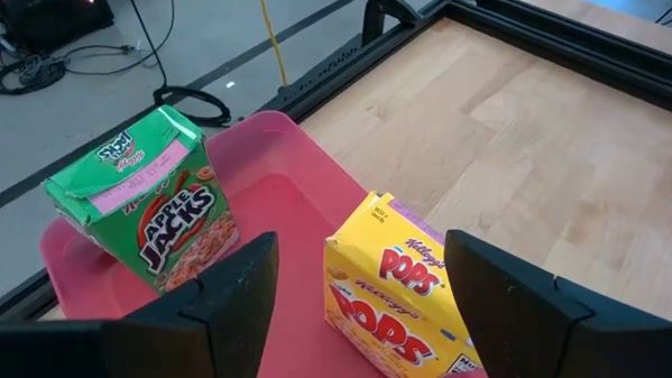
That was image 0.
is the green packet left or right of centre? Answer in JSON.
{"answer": "left"}
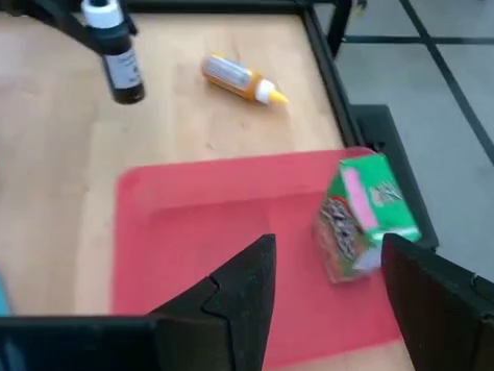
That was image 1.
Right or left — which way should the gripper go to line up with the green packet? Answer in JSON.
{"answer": "right"}
